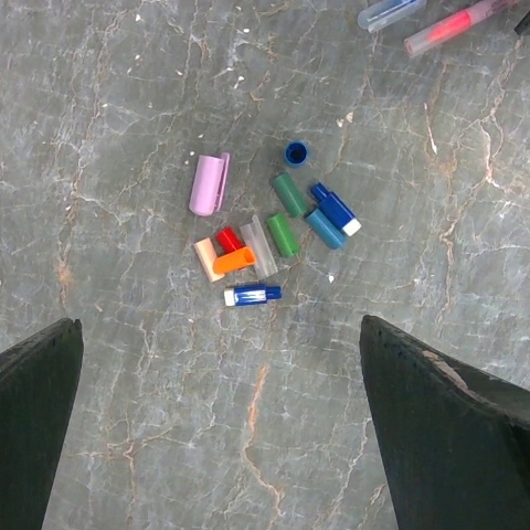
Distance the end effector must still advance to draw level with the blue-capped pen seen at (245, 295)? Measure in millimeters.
117 mm
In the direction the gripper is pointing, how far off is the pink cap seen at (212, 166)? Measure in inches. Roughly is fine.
7 in
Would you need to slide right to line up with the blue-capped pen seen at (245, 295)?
yes
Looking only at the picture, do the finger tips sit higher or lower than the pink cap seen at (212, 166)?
lower
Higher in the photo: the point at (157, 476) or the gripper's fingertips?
the gripper's fingertips
